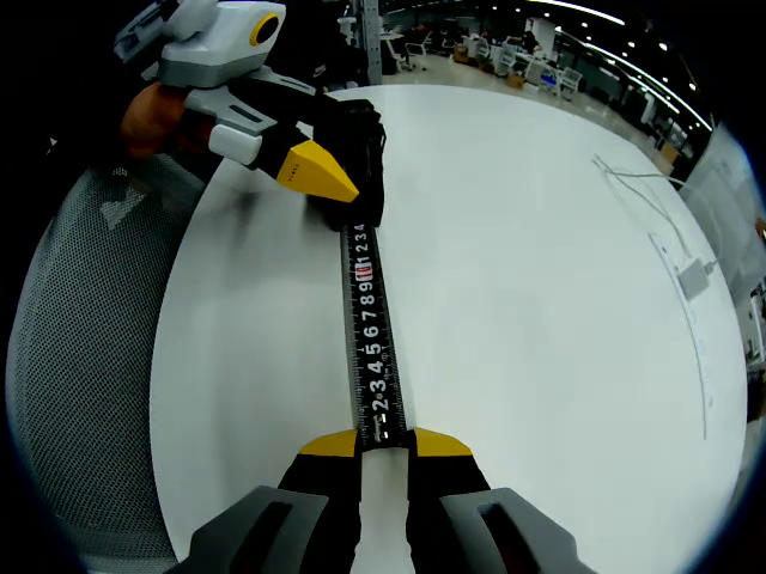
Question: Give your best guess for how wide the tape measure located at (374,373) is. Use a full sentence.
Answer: To fit around the tape measure located at (374,373), the fingers should spread 2.3 centimetres.

